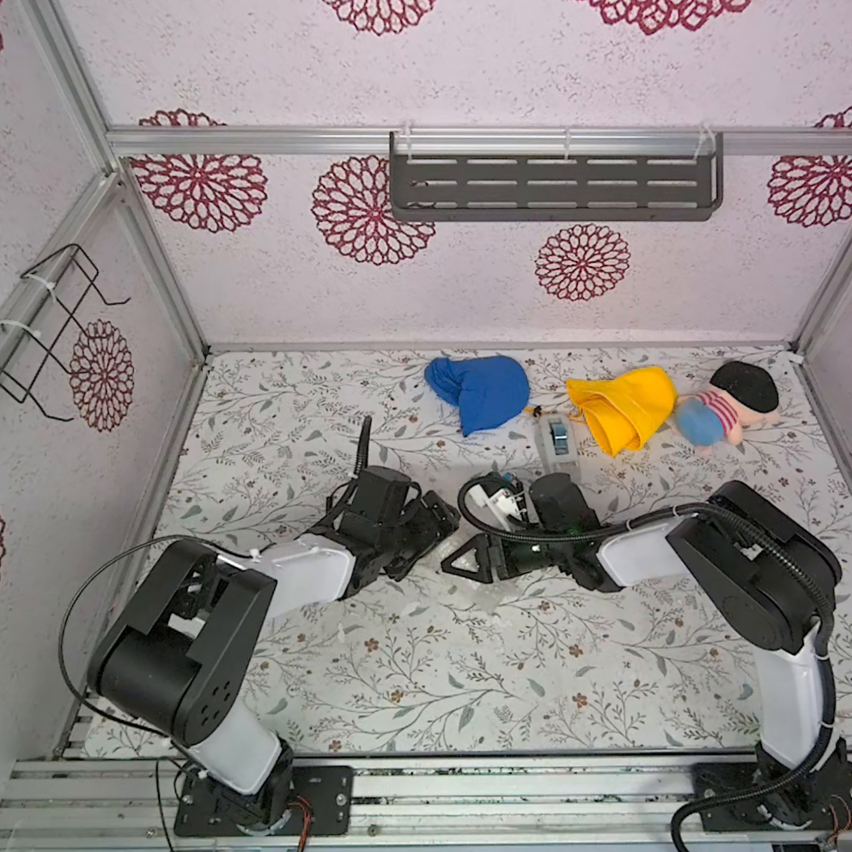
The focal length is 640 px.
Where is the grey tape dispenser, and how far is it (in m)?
(559, 431), 1.050 m
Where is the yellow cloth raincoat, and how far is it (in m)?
(623, 410), 1.045 m
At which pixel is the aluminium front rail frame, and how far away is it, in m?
(404, 800), 0.772 m
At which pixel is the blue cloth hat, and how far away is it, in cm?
(486, 392), 112.2 cm
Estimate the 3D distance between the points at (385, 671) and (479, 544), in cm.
21.2
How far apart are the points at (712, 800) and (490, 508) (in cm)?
43.4
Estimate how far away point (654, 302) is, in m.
1.221
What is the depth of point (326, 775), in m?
0.771
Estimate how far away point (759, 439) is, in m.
1.102
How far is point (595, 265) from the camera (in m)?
1.155
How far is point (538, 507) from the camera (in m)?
0.814
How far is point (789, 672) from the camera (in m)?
0.574
